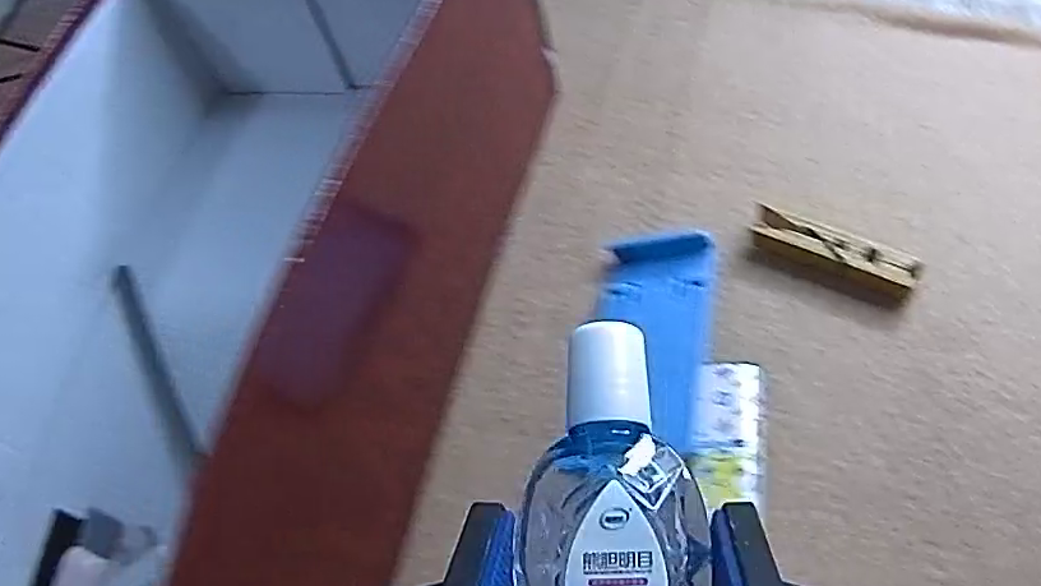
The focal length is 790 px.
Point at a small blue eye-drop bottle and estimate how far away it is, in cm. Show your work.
Pixel: (612, 561)
Edge pixels: (523, 497), (698, 491)
Size in pixels = sqrt((698 - 523)^2 + (497 - 491)^2) = 175 px
Actual size ≈ 2.7 cm
Distance from the camera = focal length * actual size / size in pixels = 790 * 2.7 / 175 = 12.2 cm
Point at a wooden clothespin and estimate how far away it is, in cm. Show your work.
Pixel: (837, 253)
Edge pixels: (755, 225), (915, 285)
Size in pixels = sqrt((915 - 755)^2 + (285 - 225)^2) = 171 px
Actual size ≈ 5.8 cm
Distance from the camera = focal length * actual size / size in pixels = 790 * 5.8 / 171 = 26.8 cm
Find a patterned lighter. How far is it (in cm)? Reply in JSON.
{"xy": [730, 425], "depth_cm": 23.3}
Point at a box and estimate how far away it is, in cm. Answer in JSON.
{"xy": [378, 229], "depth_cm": 19.9}
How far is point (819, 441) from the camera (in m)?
0.236
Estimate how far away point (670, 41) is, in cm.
32.6
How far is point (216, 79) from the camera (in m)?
0.349
